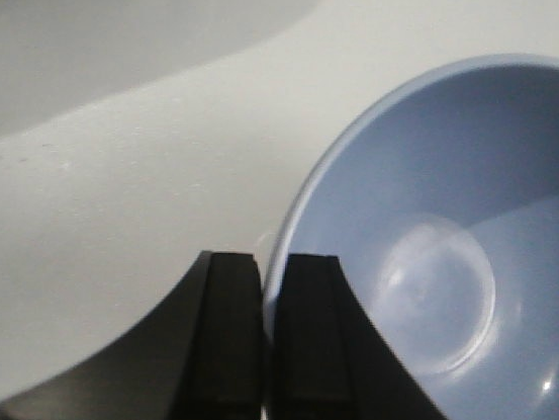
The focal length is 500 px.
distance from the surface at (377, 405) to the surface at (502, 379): 11.6 centimetres.
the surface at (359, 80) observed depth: 29.1 centimetres.
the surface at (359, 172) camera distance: 14.5 centimetres.
